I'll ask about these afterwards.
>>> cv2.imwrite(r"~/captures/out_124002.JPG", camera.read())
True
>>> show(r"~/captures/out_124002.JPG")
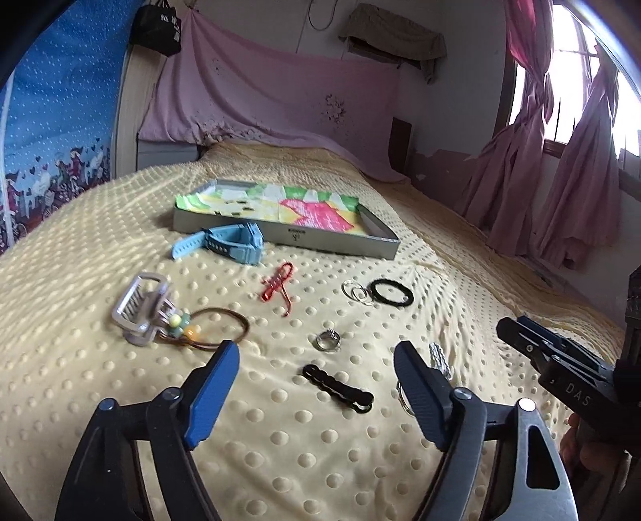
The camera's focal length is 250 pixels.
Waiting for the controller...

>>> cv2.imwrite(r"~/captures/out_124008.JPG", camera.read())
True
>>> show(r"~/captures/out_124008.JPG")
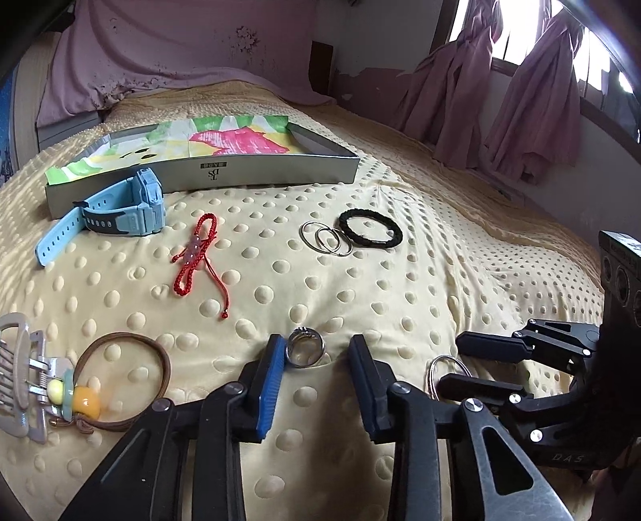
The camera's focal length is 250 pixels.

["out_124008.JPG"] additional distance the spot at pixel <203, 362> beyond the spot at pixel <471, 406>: 1.3 in
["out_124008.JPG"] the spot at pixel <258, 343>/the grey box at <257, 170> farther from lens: the grey box at <257, 170>
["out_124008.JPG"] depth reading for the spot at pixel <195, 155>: 10.6 in
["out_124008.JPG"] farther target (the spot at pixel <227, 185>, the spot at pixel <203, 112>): the spot at pixel <203, 112>
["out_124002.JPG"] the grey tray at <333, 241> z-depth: 13.6 in
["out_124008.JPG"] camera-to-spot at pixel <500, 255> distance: 13.1 in
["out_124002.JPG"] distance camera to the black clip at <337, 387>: 6.4 in
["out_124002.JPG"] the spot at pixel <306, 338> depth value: 8.2 in
